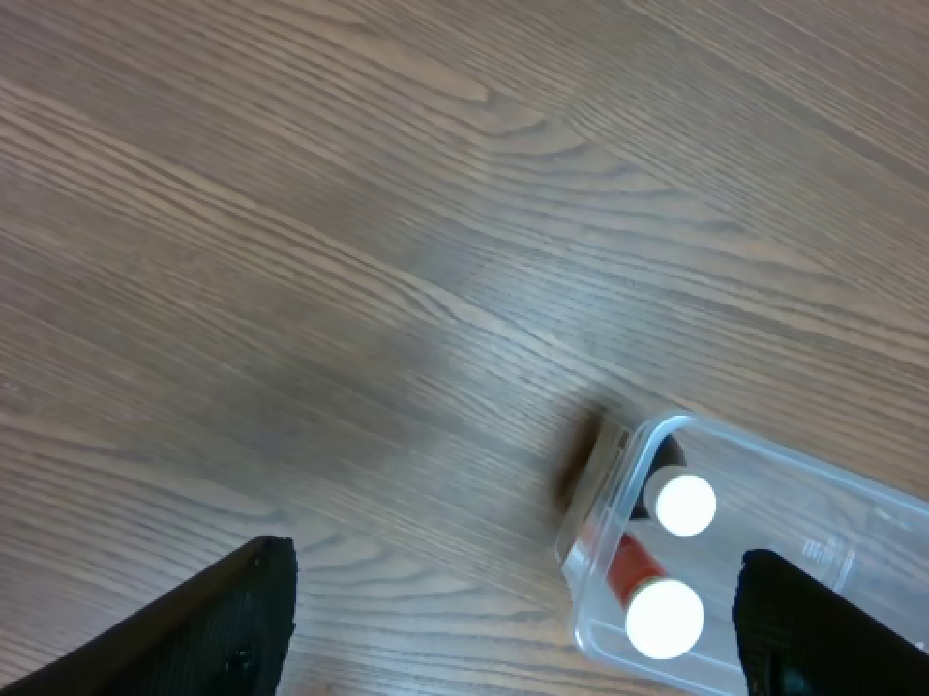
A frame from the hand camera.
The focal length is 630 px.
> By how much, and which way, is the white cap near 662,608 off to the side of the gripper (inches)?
right 2.5 in
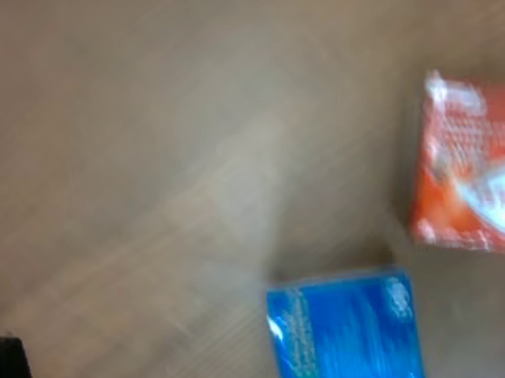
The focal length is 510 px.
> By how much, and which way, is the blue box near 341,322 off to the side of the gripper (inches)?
right 1.7 in
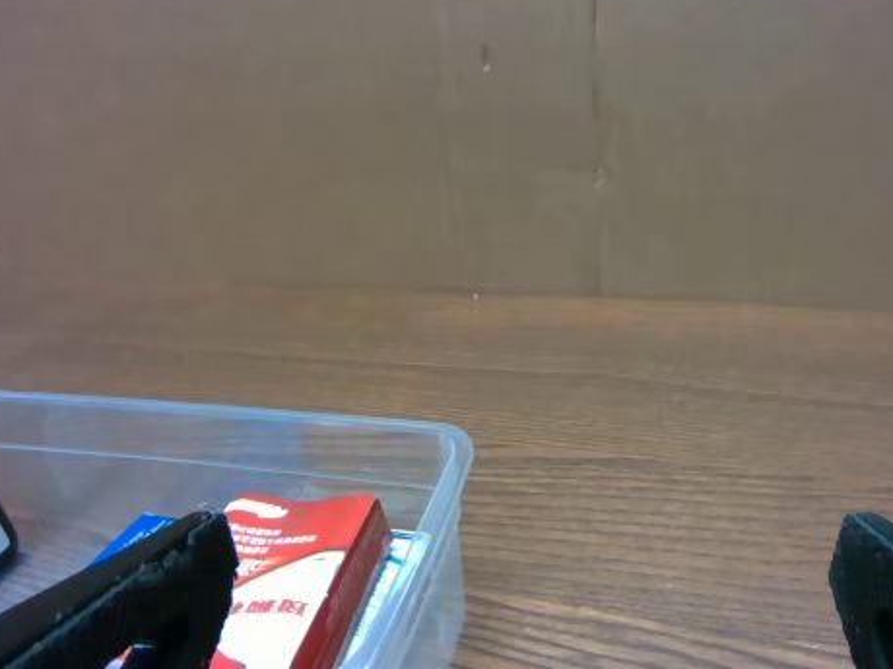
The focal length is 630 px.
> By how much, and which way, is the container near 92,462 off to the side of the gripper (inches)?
left 9.4 in
